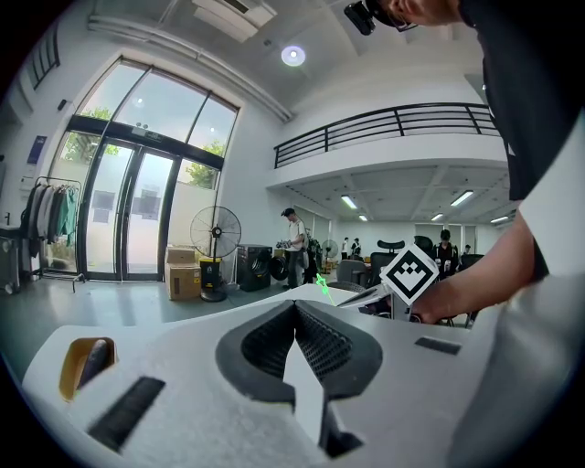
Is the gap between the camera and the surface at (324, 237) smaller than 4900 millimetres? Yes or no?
No
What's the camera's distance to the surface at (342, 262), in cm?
178.5 centimetres
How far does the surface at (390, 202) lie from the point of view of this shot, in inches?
163.6 inches
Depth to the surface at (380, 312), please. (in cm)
19.4 centimetres
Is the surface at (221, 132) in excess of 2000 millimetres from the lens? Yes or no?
Yes
